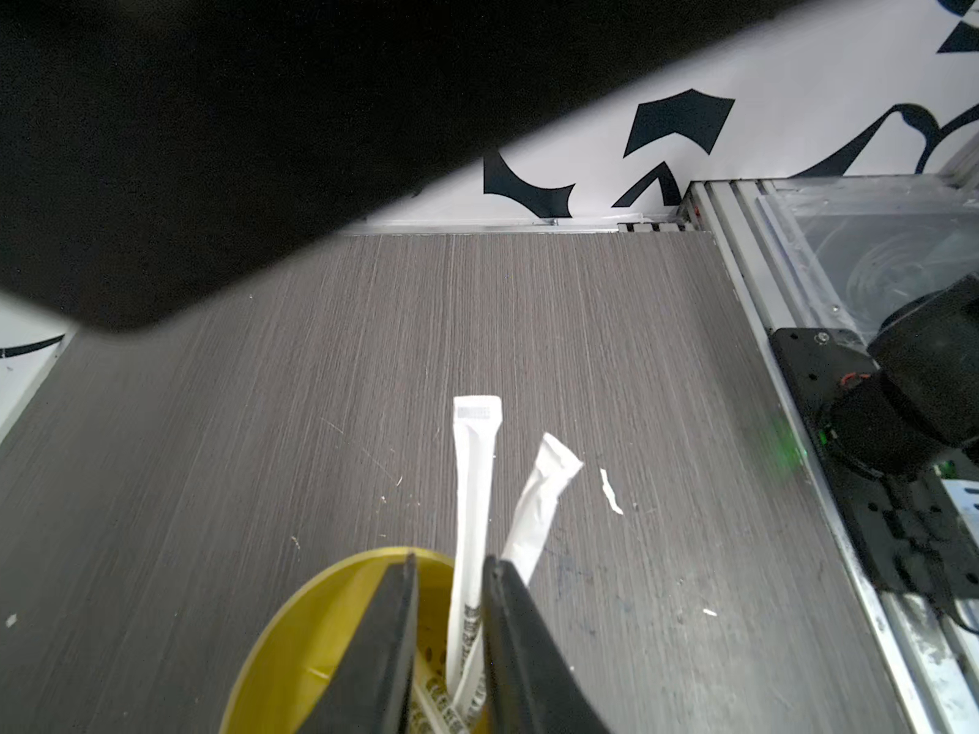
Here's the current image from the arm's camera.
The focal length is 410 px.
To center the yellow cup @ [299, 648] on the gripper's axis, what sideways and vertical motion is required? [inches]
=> left 2.4 in / down 3.7 in
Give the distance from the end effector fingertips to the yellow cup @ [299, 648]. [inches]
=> 4.7 in
